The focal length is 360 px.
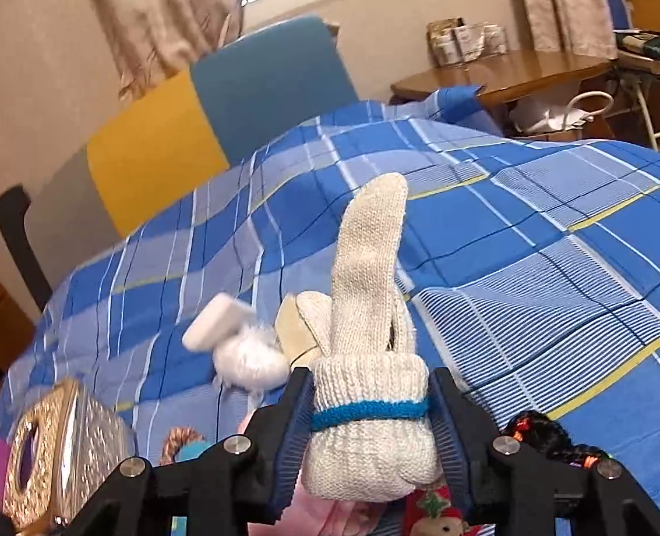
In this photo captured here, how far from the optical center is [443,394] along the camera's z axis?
3.86 inches

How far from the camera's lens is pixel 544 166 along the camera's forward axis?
40.3 cm

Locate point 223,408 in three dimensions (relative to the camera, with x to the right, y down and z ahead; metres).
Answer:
(-0.104, 0.132, 0.313)

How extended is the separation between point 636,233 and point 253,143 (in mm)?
838

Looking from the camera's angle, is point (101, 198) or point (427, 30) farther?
point (427, 30)

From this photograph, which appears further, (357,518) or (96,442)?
(96,442)

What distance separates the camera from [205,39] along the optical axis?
85.9 cm

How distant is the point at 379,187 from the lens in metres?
0.142

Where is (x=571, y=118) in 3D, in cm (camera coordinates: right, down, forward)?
(62.2, -40.7, 72.4)

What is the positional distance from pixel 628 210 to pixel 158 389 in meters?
0.571

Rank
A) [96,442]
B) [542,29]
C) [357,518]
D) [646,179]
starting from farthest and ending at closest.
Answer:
[542,29] > [646,179] > [96,442] > [357,518]

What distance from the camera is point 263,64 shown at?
82.0cm

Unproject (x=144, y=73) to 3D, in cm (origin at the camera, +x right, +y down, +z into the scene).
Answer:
(-60.0, -60.7, 89.5)

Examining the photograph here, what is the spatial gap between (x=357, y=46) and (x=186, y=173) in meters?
0.717

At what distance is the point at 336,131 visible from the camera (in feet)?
2.305

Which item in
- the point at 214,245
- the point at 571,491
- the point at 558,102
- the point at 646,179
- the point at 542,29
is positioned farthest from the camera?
the point at 542,29

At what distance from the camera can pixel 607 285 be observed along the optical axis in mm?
235

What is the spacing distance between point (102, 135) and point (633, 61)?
1836mm

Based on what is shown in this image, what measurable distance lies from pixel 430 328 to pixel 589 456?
0.570ft

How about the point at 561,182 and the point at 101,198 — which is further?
the point at 101,198

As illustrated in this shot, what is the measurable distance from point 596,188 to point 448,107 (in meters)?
0.493

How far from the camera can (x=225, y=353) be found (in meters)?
0.312

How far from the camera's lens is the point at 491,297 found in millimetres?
280
